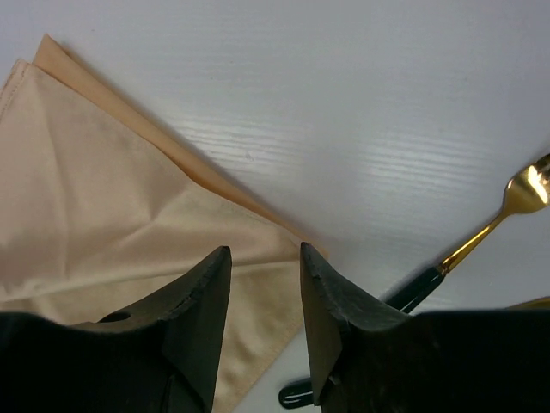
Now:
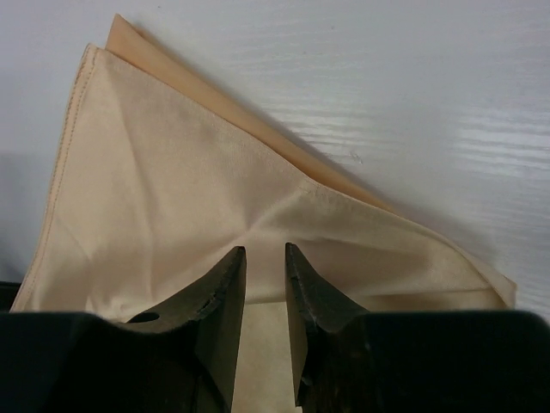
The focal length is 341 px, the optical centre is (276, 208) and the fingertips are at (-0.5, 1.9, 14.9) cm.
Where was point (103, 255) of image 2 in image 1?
[19, 242]
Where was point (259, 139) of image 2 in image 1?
[163, 151]
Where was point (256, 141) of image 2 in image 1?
[160, 152]
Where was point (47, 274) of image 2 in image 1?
out of view
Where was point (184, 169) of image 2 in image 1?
[100, 170]
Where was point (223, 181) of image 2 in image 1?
[134, 182]
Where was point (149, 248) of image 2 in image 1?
[65, 235]
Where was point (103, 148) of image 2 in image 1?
[27, 149]
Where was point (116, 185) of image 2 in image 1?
[36, 180]
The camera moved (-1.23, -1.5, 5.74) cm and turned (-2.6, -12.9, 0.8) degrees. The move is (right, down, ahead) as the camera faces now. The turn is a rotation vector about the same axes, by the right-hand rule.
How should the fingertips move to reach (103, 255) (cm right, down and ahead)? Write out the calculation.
Match in image 1: (19, 242)
Lens distortion: small
Without the rotation = (19, 242) rotated by (2.6, 12.9, -0.8) degrees = (124, 226)
Parallax in y = 226 − 255 = -29 px
Pixels from centre = 226 − 208 = 18 px
Depth = (focal length × move down − pixels from centre × move ahead) / parallax = (341 × (-1.5) − 18 × 5.74) / (-29) = (-511.5 − 103.32) / (-29) = -614.82 / (-29) = 21.2 cm
Right of the camera = (x − centre x) × depth / focal length = (103 − 276) × 21.2 / 341 = -10.8 cm
Down from the camera = (y − centre y) × depth / focal length = (255 − 208) × 21.2 / 341 = 2.9 cm
Offset = (right, down, depth) − fingertips = (-10.8, 2.9, 21.2) − (-0.5, 1.9, 14.9) = (-10.3, 1.0, 6.3) cm
Between the fingers? no
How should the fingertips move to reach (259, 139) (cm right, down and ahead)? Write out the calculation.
Match in image 1: (163, 151)
Lens distortion: too large to triangulate
Estimated depth ≈ 17.2 cm
Right of the camera = (x − centre x) × depth / focal length = (259 − 276) × 17.2 / 341 = -0.9 cm
Down from the camera = (y − centre y) × depth / focal length = (139 − 208) × 17.2 / 341 = -3.5 cm
Offset = (right, down, depth) − fingertips = (-0.9, -3.5, 17.2) − (-0.5, 1.9, 14.9) = (-0.4, -5.4, 2.3) cm
Between the fingers? no
